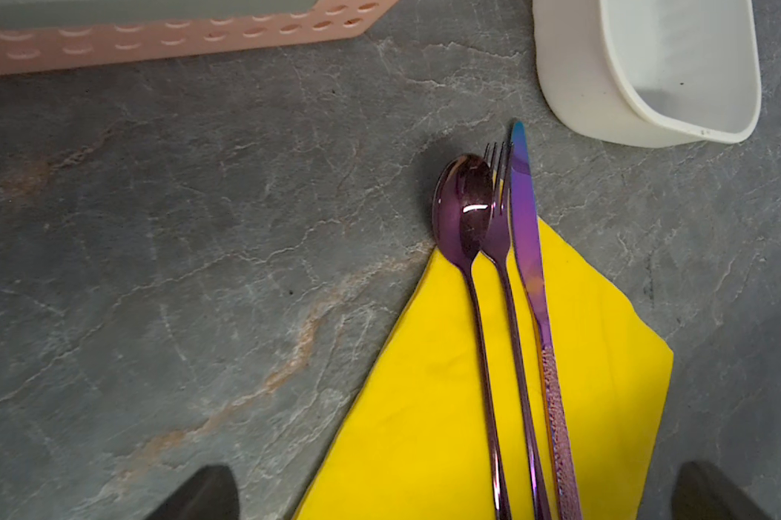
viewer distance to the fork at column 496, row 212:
277 millimeters
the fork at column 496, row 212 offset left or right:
Right: 32 millimeters
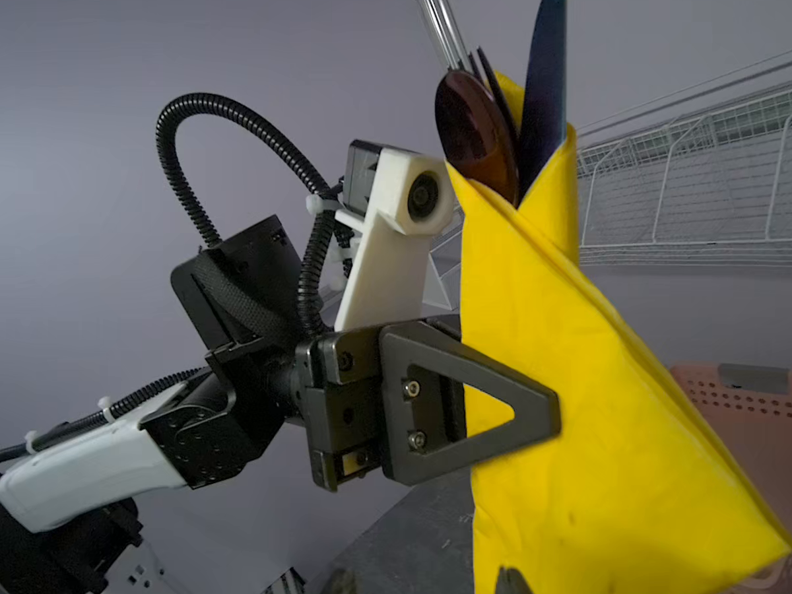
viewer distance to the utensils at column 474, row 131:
160 millimeters
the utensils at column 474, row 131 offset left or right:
Right: 21 millimeters
